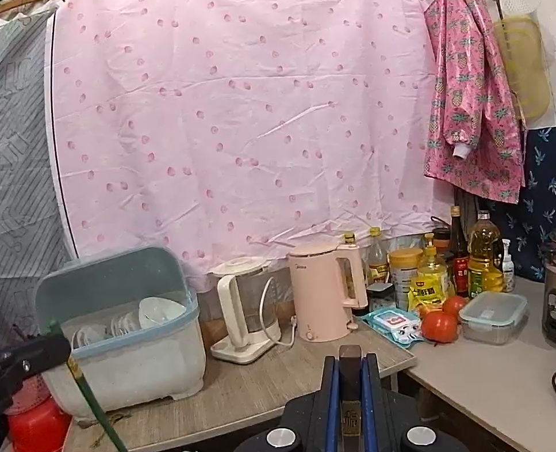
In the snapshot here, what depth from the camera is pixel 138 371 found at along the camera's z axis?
64.7 cm

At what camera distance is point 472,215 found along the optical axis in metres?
0.975

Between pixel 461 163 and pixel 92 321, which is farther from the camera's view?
pixel 461 163

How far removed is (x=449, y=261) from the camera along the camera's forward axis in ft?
3.159

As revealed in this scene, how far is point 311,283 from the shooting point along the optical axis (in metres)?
0.852

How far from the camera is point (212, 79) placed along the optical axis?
2.943 feet

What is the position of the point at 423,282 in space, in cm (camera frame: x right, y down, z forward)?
(39.3, 14.9, 90.2)

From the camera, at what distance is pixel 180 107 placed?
877mm

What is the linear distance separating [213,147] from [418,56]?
0.750 meters

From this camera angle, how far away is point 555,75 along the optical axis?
32.01 inches

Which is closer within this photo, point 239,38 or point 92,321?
point 92,321

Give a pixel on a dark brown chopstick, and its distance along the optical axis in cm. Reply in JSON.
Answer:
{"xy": [350, 446], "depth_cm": 10.1}

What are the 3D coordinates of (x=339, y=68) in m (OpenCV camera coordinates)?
(0.166, -0.489, 1.013)

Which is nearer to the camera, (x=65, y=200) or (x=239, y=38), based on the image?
(x=65, y=200)

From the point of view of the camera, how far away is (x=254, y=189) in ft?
3.168

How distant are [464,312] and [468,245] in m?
0.255

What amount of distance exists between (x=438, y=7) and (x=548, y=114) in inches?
20.82

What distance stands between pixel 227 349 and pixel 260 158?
50.3 cm
